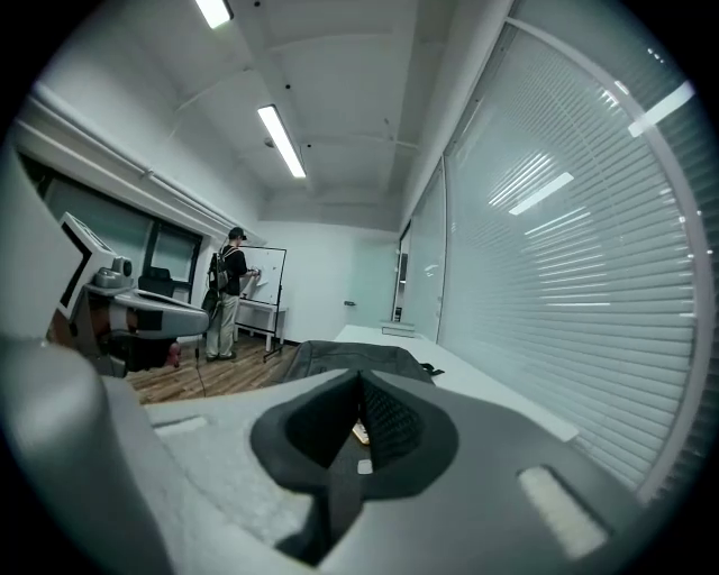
- the surface at (272, 261) observed depth: 8ft.
- the surface at (389, 140) z distance from camera: 6ft.
- farther target (the surface at (302, 321), the surface at (499, 300)): The surface at (302, 321).
- range the surface at (499, 300) to the surface at (381, 302): 8ft.
- farther from lens, the surface at (270, 194) or the surface at (261, 282): The surface at (270, 194).
